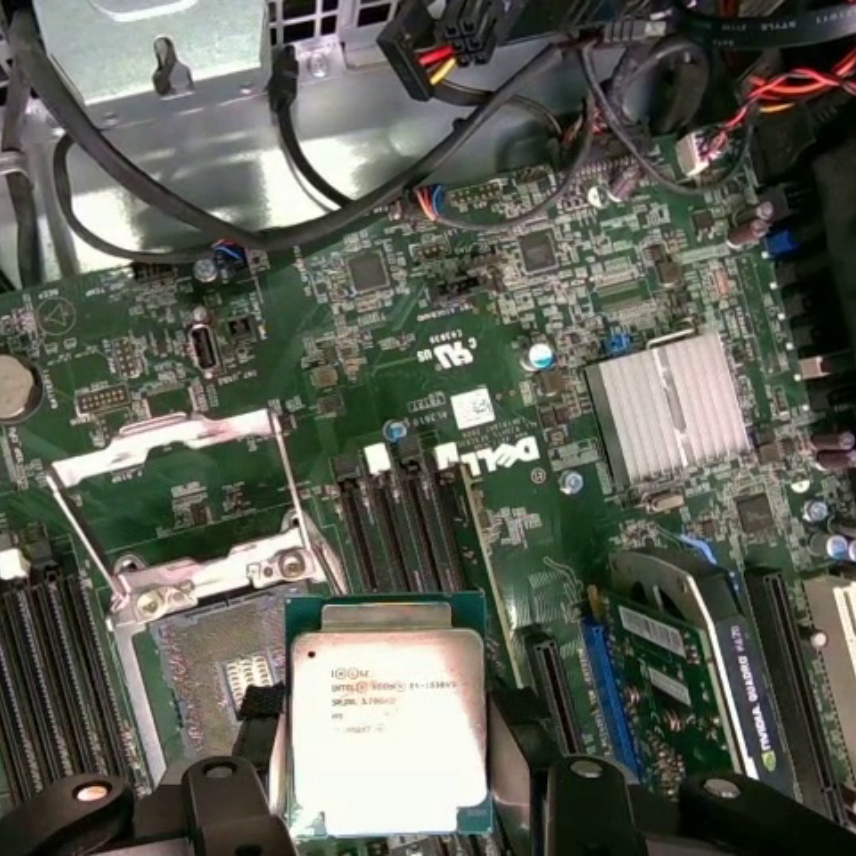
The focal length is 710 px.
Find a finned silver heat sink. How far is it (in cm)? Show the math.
Pixel: (666, 407)
Endpoints: (611, 426), (735, 390)
Apparent size = √((735 − 611)² + (426 − 390)²) = 129 px
Physical size ≈ 4.4 cm
Depth = focal length × physical size / apparent size = 710 × 4.4 / 129 = 24.2 cm
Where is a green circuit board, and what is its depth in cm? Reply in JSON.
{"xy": [525, 357], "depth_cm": 23.7}
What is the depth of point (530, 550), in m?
0.239
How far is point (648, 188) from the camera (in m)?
0.245
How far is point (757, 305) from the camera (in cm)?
24.6
